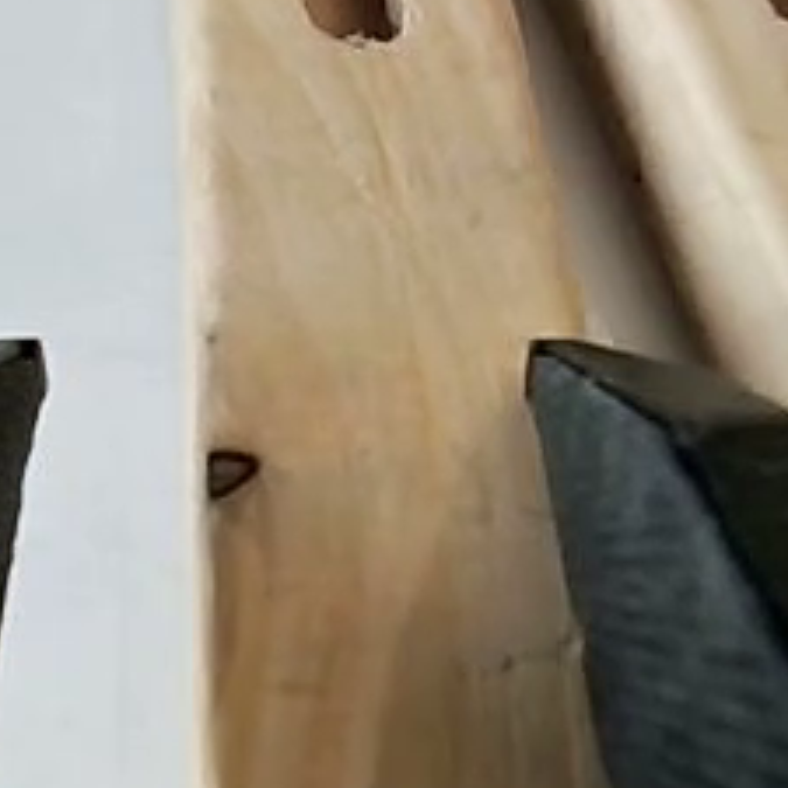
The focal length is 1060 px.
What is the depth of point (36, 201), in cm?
12.7
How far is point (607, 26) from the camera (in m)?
0.12
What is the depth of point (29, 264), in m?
0.12
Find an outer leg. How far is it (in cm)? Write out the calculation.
Location: (334, 187)
Edges: (189, 257), (574, 243)
Size in pixels = sqrt((574 - 189)^2 + (257 - 243)^2) = 385 px
True size ≈ 3.8 cm
Distance from the camera = focal length * true size / size in pixels = 1060 * 3.8 / 385 = 10.5 cm
